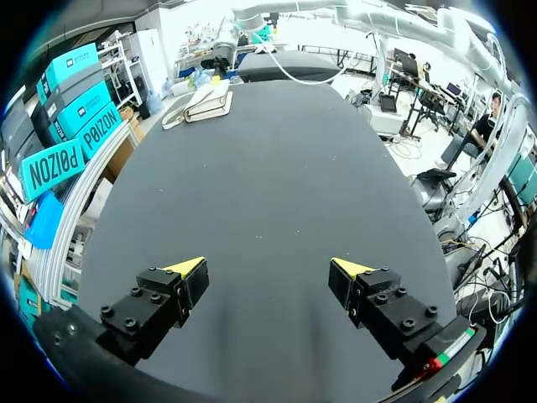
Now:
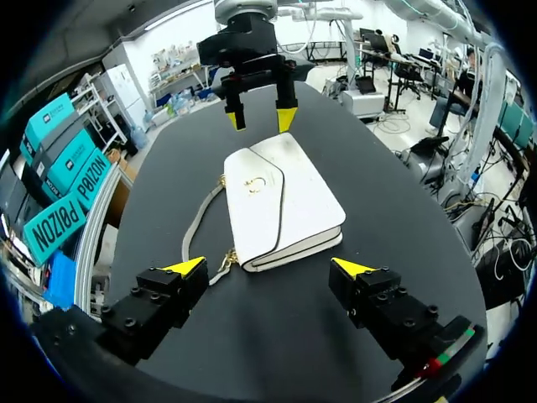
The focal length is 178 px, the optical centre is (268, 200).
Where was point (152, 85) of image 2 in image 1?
[179, 55]
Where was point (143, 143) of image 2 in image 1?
[157, 108]
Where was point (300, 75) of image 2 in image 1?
[327, 78]
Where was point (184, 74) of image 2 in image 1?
[212, 52]
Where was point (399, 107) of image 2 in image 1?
[415, 133]
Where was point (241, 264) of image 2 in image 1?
moved
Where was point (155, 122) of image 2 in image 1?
[173, 92]
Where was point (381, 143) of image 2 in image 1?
[392, 161]
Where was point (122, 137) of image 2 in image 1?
[138, 99]
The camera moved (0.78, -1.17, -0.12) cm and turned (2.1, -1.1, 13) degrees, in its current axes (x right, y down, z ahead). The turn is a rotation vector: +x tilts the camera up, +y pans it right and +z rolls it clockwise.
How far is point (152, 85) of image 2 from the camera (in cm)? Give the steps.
Match in image 1: (179, 55)
Lens distortion: too large to triangulate
Estimated depth ≈ 332.9 cm
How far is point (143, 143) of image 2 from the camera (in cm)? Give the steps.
Match in image 1: (157, 108)
Lens distortion: too large to triangulate
Estimated depth ≈ 279.2 cm
